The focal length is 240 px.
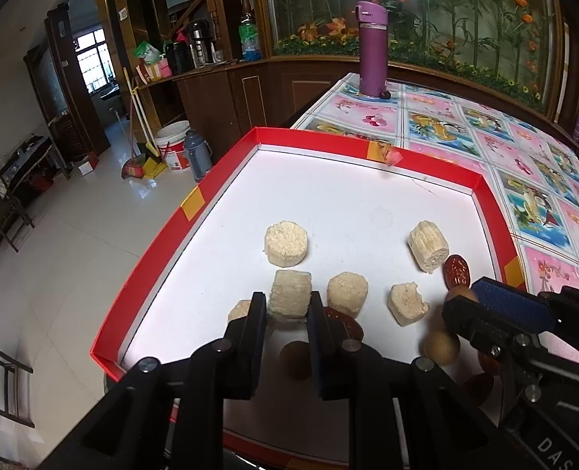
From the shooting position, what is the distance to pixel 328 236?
17.8 centimetres

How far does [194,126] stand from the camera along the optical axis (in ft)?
4.826

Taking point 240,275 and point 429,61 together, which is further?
point 429,61

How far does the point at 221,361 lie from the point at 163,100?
6.969 feet

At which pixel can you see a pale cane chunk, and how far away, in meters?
[289, 294], 0.106 meters

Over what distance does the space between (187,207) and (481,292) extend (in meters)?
0.206

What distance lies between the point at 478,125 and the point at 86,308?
5.717 ft

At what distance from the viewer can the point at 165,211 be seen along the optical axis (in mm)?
1411

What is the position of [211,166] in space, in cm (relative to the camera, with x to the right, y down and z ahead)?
(-52.3, -46.7, 153.9)

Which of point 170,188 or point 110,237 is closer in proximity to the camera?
point 110,237

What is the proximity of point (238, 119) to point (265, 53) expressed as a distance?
458 mm

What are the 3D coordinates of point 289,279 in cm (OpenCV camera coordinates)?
(0.0, 2.0, 11.0)

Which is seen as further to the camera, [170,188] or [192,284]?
[170,188]

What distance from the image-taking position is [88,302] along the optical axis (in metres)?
0.968

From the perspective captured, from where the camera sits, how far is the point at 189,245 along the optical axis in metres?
0.177

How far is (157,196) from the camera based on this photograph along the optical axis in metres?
1.536

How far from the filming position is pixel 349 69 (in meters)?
1.036

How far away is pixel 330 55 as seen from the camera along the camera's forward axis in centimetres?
103.7
